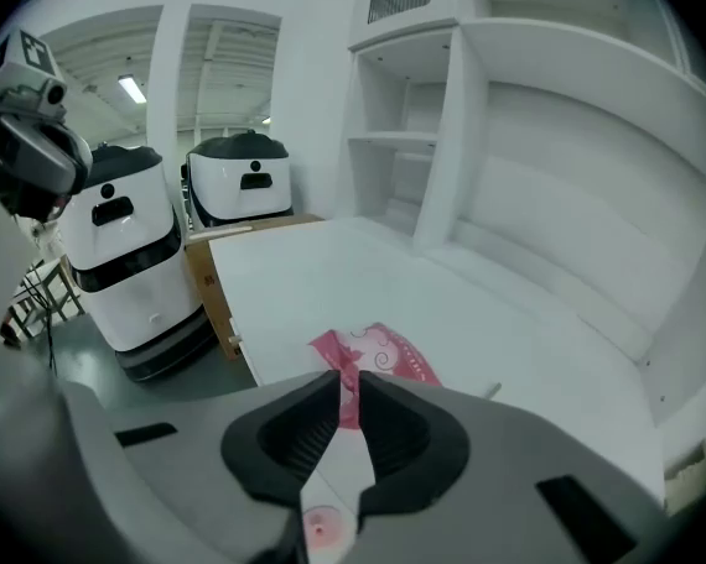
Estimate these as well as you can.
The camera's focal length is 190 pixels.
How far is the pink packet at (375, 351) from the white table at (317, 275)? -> About 18 centimeters
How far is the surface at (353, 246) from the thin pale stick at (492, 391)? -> About 35 centimeters
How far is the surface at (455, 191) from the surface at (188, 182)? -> About 123 centimeters
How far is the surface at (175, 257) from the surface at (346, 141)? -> About 86 centimeters
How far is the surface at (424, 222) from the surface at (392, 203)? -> About 34 centimeters
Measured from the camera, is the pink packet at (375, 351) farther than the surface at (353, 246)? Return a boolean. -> False
